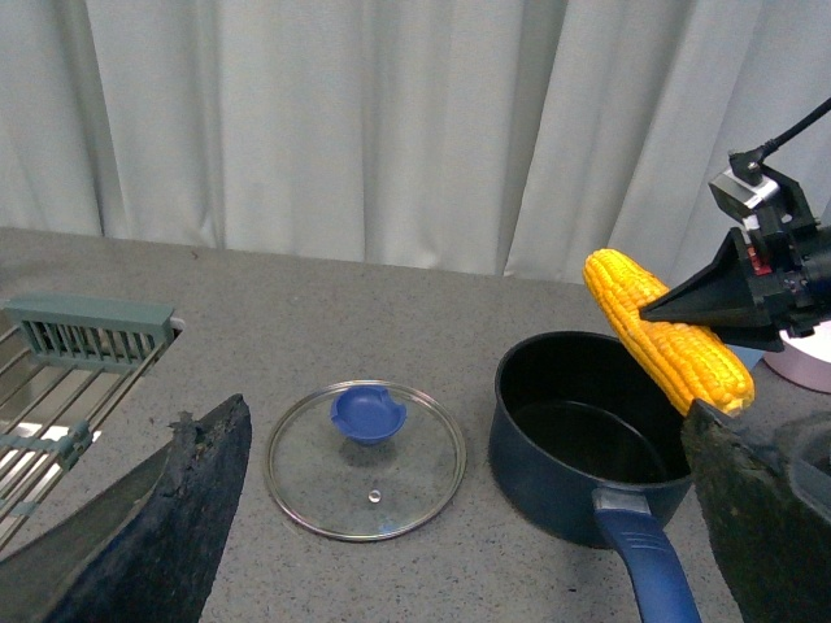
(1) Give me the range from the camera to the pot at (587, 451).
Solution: It's roughly 458 mm from the lens.
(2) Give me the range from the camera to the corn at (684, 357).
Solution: It's roughly 300 mm from the lens.
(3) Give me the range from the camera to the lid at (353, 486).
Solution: It's roughly 418 mm from the lens.
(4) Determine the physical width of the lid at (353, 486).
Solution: I'd estimate 168 mm.
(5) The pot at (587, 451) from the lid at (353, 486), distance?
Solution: Looks like 207 mm.
